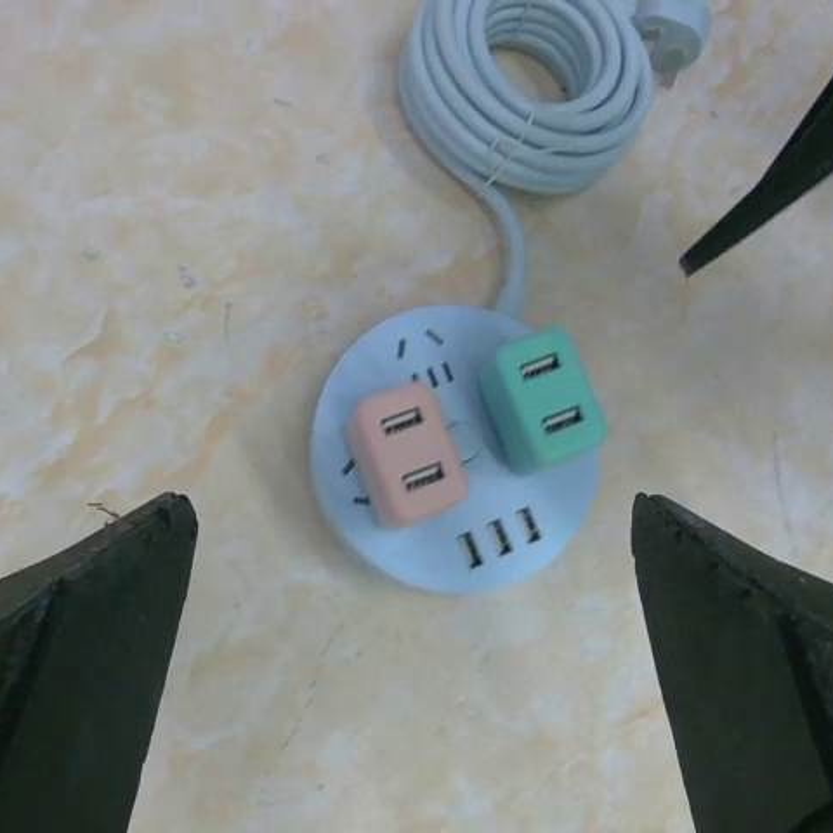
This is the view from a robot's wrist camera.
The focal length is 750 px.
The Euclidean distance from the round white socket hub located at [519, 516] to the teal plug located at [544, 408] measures 60 mm.
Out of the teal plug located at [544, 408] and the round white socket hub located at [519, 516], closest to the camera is the teal plug.
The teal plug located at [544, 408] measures 33 mm across.
